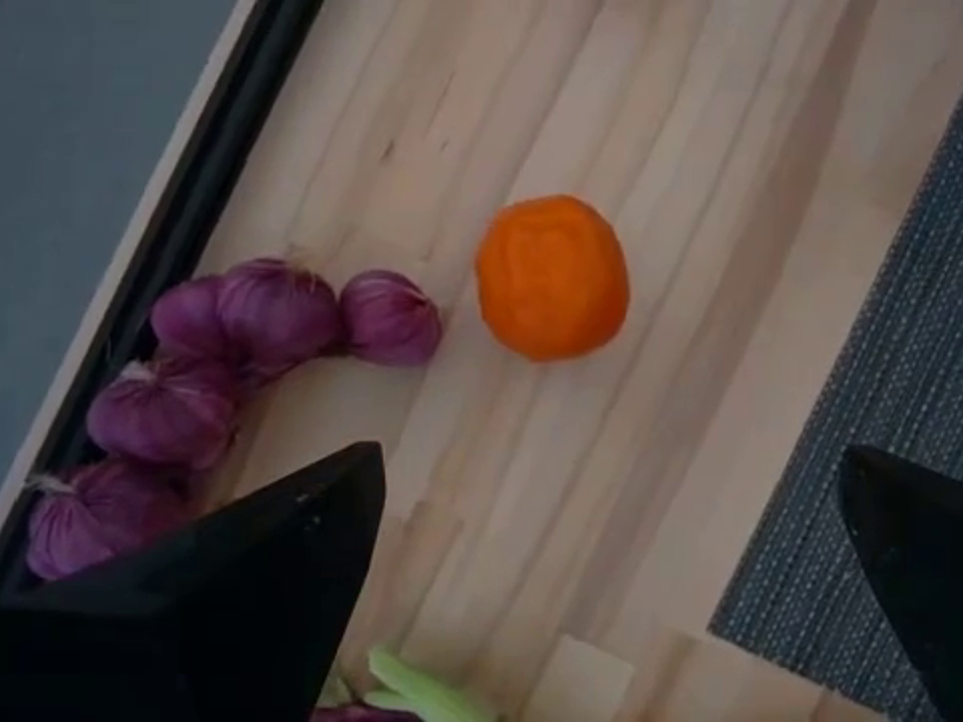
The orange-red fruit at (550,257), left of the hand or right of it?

left

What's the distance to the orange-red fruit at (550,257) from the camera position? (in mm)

267mm

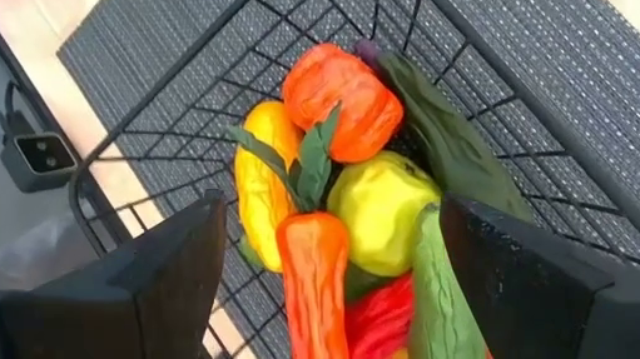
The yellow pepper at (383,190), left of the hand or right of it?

right

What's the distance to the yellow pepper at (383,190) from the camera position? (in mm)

232mm

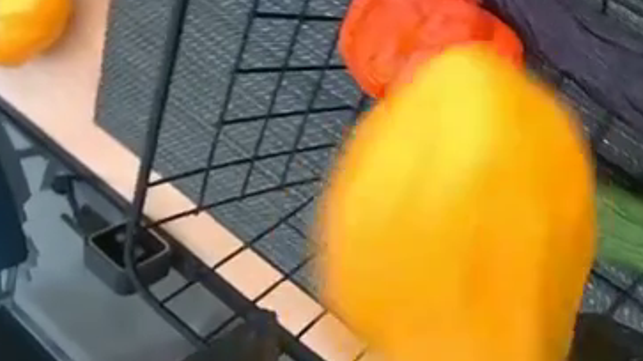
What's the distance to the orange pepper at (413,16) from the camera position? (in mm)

215mm

